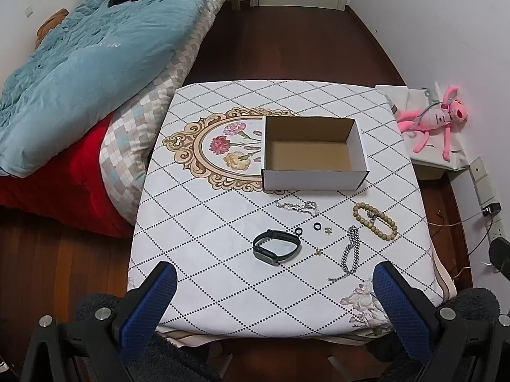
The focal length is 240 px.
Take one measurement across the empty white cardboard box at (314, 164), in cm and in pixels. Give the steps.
Real size ≈ 14.1 cm
Opposite edges: (314, 116), (314, 191)
Size in pixels = 191 - 116 = 75 px
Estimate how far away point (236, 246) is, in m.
0.39
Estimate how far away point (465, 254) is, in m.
0.72
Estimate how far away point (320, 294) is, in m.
0.35
